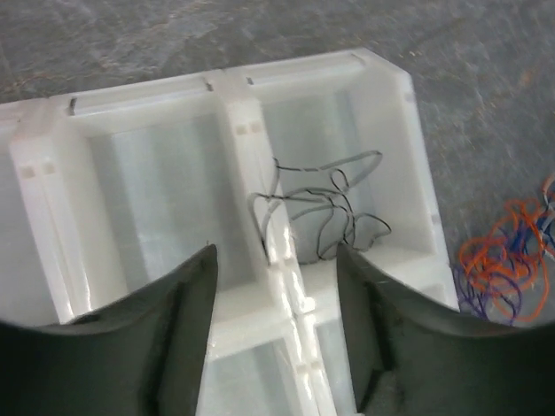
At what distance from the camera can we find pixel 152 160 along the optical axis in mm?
275

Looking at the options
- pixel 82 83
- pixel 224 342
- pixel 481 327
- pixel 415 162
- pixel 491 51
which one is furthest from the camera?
pixel 491 51

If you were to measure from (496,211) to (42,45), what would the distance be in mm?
430

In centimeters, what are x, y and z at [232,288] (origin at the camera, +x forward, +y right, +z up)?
(28.6, -3.7, -6.7)

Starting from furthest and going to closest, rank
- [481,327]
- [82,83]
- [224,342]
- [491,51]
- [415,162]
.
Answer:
1. [491,51]
2. [82,83]
3. [415,162]
4. [224,342]
5. [481,327]

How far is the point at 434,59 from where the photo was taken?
0.336 m

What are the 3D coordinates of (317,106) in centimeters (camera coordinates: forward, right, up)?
(30.5, 3.5, 8.9)

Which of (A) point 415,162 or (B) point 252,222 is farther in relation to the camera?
(A) point 415,162

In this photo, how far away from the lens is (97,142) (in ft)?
0.872

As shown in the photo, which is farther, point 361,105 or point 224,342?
point 361,105

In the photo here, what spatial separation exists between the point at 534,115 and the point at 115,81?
40.9cm

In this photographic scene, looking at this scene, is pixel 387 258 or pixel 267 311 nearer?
pixel 267 311

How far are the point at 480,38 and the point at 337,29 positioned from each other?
15.5 cm

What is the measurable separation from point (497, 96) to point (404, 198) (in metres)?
0.190

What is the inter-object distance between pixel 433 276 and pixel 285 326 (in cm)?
11.2

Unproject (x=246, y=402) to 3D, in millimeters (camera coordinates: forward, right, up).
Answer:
(291, -26, -165)

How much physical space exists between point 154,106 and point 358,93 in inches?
6.39

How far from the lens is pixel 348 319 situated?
123 mm

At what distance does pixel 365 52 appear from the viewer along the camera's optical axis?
276 millimetres

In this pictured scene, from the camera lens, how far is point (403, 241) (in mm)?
275

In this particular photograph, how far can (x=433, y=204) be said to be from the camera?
246 millimetres

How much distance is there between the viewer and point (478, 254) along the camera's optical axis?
33.4 cm

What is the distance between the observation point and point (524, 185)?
359 millimetres
